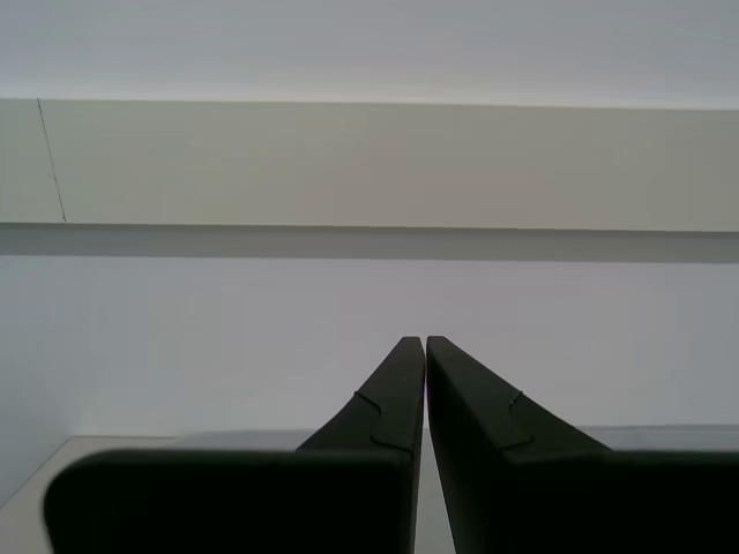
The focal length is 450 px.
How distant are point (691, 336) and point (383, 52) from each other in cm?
49.7

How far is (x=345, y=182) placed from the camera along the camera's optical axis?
1.438 feet

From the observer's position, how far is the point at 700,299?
1.783ft

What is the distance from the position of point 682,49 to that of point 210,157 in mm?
471

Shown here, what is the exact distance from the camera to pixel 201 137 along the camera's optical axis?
1.373 feet

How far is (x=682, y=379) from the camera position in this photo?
0.578 m

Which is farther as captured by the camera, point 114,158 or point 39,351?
point 39,351

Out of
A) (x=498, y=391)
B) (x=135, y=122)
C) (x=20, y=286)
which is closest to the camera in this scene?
(x=498, y=391)

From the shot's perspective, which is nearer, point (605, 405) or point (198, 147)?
point (198, 147)

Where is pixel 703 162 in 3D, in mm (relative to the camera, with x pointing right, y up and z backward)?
(324, 118, -446)

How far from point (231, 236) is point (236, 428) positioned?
0.254m

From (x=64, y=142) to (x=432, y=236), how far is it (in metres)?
0.372

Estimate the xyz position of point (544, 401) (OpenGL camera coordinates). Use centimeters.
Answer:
(21.4, -15.4, -58.1)

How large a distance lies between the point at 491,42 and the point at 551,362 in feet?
1.226

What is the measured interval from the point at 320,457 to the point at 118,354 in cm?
60.2

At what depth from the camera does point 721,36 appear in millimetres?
439

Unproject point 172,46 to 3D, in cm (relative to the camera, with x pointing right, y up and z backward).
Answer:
(-19.6, 22.4, -42.9)

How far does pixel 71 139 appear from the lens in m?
0.415

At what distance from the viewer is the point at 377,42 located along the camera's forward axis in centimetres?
43.2

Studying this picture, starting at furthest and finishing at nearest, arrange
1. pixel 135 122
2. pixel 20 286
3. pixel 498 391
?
pixel 20 286, pixel 135 122, pixel 498 391

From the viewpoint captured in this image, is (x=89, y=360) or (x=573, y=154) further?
(x=89, y=360)

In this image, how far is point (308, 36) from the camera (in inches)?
16.92

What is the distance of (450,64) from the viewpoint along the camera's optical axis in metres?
0.440
